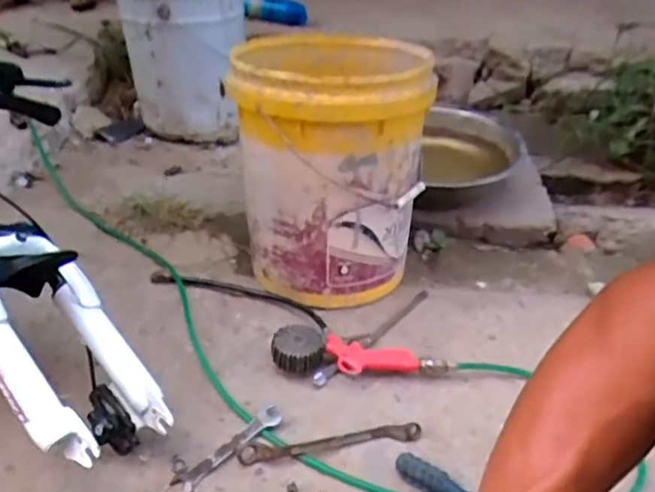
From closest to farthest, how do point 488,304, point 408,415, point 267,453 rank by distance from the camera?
1. point 267,453
2. point 408,415
3. point 488,304

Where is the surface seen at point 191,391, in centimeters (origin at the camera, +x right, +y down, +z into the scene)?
(-18.4, 19.6, 81.1)

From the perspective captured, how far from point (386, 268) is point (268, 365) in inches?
9.93

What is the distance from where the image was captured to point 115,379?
71.3cm

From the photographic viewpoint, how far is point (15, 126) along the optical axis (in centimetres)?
134.1

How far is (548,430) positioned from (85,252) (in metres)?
0.906

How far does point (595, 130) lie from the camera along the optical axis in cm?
165.8

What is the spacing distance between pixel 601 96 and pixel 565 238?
1.942 feet

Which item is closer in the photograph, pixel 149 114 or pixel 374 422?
pixel 374 422

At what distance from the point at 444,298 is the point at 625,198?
3.113 feet

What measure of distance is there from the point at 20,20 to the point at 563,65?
1537 millimetres

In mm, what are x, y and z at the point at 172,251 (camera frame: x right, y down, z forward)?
(-289, 10, 1112)

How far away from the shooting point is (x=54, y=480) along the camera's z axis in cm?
70.1

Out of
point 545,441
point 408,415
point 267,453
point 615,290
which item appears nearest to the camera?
point 545,441

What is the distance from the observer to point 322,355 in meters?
0.839

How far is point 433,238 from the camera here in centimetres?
119.1

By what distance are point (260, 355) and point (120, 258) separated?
0.348 meters

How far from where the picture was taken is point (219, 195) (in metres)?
1.314

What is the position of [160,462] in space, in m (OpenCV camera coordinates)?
(-0.203, 0.262, 0.726)

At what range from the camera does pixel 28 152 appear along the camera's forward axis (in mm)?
1321

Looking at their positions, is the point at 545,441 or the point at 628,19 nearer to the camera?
the point at 545,441

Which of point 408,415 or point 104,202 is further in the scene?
point 104,202

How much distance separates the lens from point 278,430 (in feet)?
2.537
